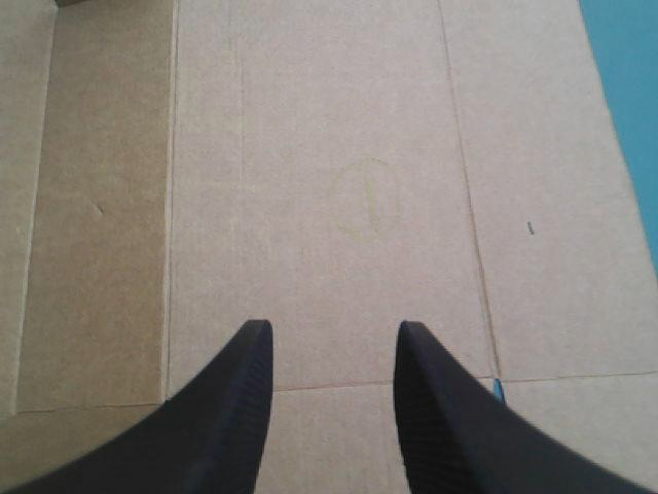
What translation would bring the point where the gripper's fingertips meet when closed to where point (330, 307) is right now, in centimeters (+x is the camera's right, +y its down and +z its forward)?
(0.0, 1.8, 18.3)

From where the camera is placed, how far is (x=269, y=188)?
0.332m

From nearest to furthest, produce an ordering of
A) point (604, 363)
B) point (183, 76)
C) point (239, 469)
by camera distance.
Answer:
point (239, 469), point (604, 363), point (183, 76)

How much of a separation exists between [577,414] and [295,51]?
29.3cm

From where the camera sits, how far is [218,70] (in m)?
0.364

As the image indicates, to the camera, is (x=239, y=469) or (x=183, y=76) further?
(x=183, y=76)

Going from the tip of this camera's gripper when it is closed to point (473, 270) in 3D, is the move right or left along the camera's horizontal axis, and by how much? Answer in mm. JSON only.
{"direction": "right", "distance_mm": 88}

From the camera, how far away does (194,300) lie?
309mm

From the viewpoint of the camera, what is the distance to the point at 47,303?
0.315m

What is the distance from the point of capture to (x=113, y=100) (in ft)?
1.174

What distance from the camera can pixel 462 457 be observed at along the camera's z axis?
6.9cm

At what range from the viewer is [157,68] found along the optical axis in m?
0.364

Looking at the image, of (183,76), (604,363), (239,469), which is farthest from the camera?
(183,76)

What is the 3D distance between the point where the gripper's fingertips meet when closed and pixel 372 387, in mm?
180

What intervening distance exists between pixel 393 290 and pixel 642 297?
14.6 centimetres

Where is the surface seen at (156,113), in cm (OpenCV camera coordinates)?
(-11.8, -7.6, 35.2)

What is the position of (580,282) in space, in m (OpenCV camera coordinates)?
(0.151, 0.036, 0.307)

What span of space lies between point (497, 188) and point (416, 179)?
0.168ft

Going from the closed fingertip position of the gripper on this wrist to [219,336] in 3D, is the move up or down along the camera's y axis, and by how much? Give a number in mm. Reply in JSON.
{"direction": "down", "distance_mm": 35}

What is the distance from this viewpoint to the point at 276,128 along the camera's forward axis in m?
0.347

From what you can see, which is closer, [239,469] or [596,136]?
[239,469]

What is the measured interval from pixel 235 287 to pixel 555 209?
8.10 inches

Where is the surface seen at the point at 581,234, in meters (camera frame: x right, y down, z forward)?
(0.157, 0.007, 0.316)

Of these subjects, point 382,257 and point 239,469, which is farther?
point 382,257

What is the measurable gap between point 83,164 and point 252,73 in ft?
0.427

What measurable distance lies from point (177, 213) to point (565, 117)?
26.5cm

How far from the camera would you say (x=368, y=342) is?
298mm
